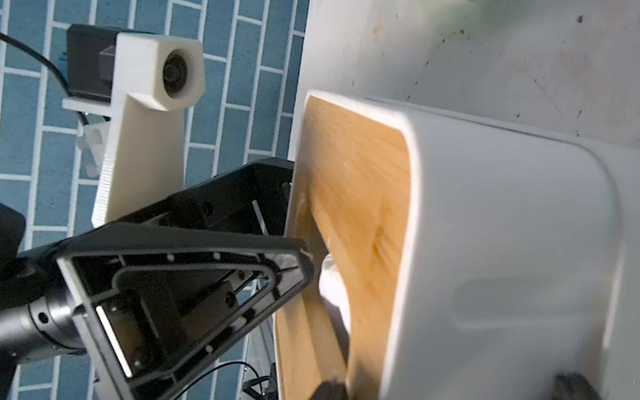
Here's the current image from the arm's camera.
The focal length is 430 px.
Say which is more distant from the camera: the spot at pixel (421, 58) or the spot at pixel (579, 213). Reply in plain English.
Looks like the spot at pixel (421, 58).
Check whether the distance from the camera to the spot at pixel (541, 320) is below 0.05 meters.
No.
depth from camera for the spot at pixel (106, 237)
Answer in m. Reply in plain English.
0.191 meters, roughly.
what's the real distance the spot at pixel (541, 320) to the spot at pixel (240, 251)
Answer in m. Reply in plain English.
They're about 0.125 meters apart.
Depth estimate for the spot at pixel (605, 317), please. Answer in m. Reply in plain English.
0.083 meters.
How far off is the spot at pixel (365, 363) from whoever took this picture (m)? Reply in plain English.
It's 0.085 meters away.
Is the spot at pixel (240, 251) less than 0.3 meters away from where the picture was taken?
Yes.
